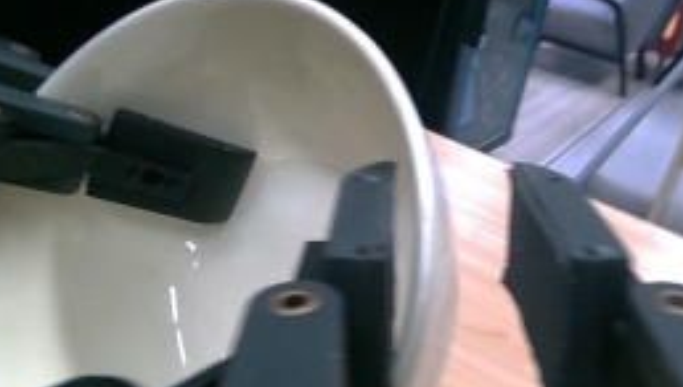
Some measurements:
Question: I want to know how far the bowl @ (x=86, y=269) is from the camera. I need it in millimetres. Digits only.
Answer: 166

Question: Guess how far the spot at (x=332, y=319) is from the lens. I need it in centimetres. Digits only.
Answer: 6.5

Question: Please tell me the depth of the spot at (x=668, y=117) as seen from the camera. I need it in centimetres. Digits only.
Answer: 272.1

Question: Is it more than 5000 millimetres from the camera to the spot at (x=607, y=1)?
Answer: No

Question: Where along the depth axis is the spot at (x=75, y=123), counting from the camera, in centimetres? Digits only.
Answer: 14.8

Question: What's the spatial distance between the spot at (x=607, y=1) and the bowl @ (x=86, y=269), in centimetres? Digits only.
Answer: 346.5

